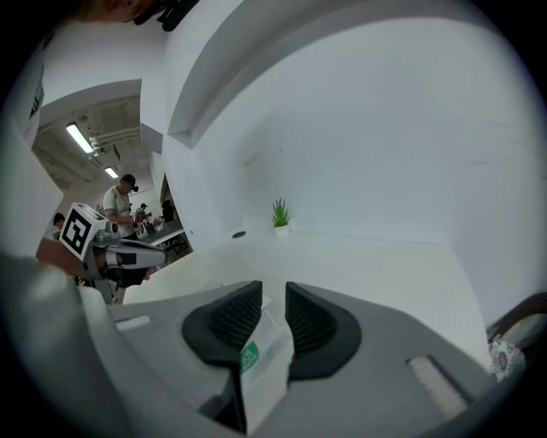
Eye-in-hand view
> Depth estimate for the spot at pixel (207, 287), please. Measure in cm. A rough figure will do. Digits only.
22
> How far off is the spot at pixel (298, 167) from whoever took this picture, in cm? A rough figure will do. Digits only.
36
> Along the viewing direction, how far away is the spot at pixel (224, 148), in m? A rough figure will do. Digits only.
0.56
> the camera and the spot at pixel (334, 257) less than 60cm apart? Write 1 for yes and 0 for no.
1
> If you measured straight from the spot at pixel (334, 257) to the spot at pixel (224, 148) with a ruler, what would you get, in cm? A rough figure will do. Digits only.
64
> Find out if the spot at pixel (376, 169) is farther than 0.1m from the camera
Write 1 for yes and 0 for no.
1
